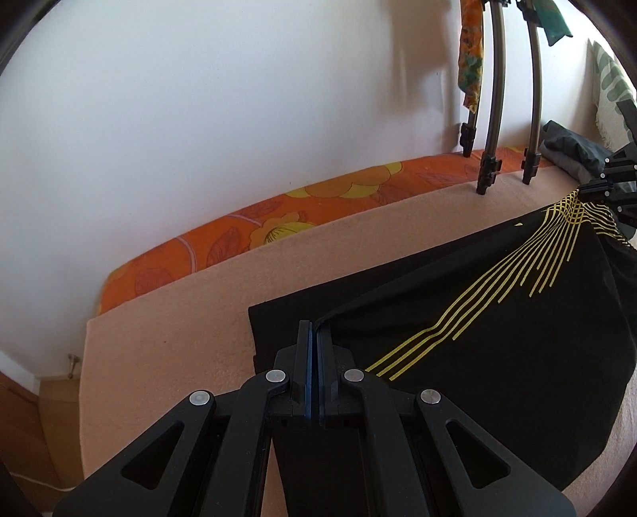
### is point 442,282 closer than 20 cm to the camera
yes

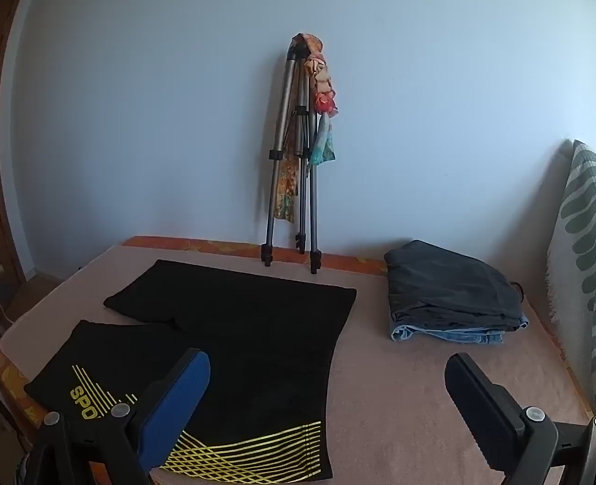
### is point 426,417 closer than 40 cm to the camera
yes

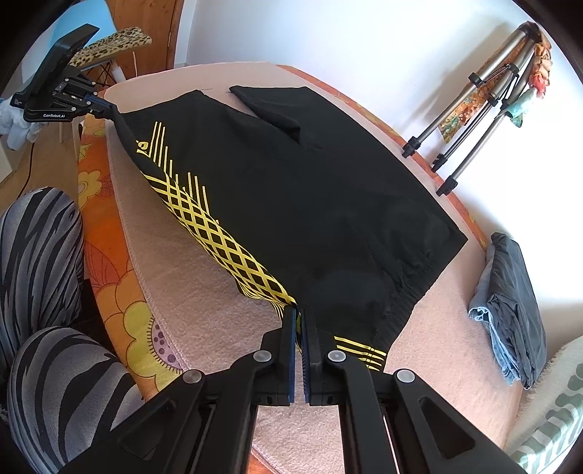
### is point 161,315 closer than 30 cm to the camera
yes

